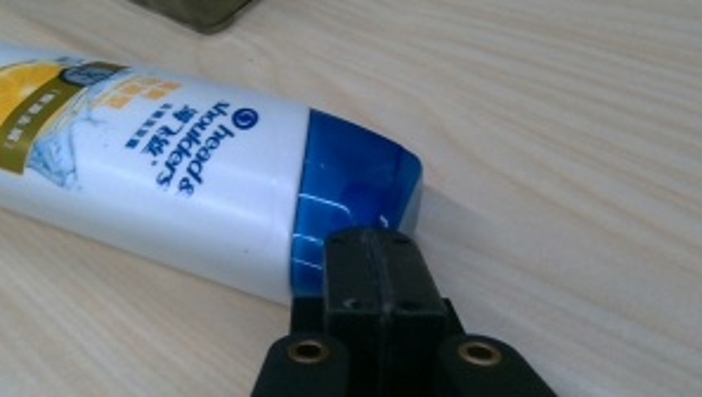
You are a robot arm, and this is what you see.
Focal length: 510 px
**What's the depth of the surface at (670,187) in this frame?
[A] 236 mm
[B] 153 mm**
B

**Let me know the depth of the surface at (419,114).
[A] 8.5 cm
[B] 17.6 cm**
B

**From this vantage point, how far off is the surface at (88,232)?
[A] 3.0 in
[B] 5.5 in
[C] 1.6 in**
B

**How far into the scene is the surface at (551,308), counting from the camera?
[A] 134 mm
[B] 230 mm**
A

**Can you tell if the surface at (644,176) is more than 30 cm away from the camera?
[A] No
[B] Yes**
A

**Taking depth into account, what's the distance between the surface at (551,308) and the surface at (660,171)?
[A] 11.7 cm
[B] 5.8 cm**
B

